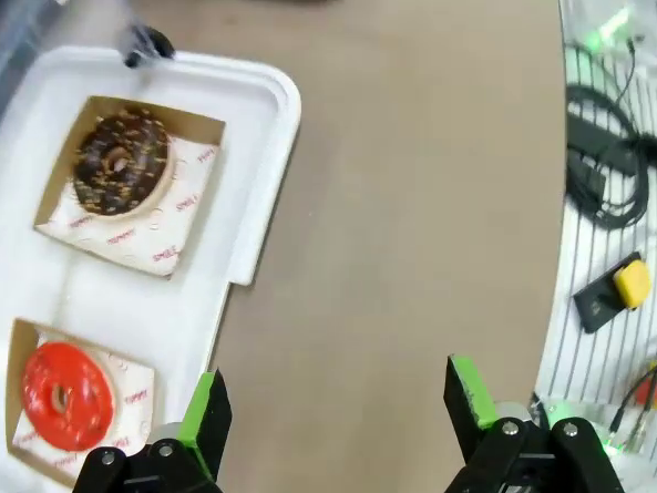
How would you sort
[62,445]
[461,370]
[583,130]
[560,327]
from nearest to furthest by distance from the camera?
1. [461,370]
2. [62,445]
3. [560,327]
4. [583,130]

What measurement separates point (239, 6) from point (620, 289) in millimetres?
587

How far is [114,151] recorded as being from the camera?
0.28m

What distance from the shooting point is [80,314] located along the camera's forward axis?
289mm

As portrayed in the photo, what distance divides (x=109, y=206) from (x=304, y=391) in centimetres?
20.9

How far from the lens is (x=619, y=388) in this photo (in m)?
0.45

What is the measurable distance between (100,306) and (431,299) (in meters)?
0.27

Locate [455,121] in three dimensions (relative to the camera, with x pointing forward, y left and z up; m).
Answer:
(0.344, -0.117, 0.115)

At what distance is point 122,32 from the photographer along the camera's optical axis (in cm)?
26.4

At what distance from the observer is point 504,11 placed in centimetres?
37.8

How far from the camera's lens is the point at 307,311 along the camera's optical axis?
0.31m

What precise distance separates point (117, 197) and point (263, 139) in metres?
0.13

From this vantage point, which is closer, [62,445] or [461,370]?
[461,370]

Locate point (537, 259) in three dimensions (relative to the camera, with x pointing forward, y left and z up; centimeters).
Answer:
(32.3, -18.5, -1.1)

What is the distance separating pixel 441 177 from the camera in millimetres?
332

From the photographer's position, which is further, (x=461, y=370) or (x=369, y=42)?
(x=369, y=42)

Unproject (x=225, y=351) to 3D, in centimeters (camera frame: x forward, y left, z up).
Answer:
(29.7, 8.0, -8.1)

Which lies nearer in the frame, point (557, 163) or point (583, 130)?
point (557, 163)

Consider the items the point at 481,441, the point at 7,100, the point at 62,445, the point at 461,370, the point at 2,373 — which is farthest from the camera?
the point at 7,100

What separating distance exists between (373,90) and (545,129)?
0.581 feet

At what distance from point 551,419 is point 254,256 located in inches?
16.54

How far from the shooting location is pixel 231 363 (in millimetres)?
295

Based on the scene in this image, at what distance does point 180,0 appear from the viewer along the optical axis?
0.36 m
